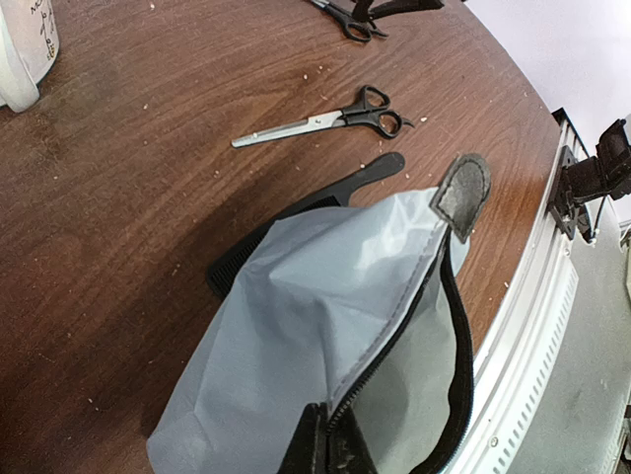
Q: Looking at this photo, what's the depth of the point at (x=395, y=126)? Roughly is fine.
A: 0.28 metres or so.
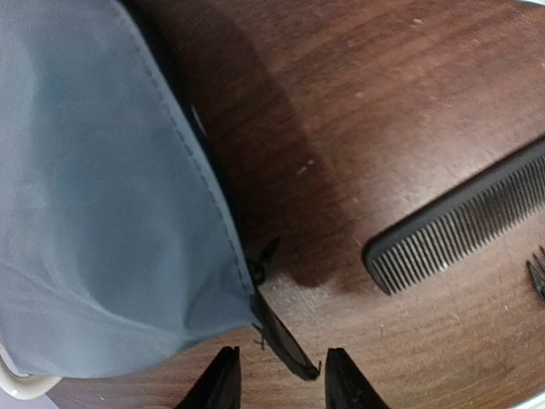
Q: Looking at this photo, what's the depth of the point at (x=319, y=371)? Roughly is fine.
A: 0.13 metres or so.
